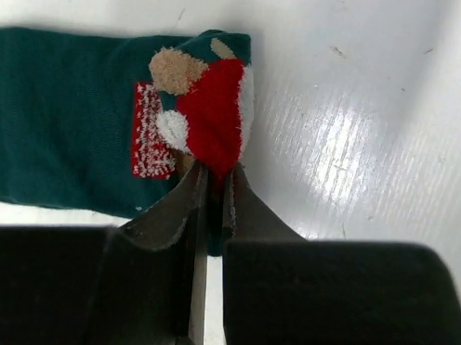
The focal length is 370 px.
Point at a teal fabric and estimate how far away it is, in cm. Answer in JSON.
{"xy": [37, 102], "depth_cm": 16.7}
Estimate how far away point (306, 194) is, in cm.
17.6
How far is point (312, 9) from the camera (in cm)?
16.2
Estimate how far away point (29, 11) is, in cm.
17.1
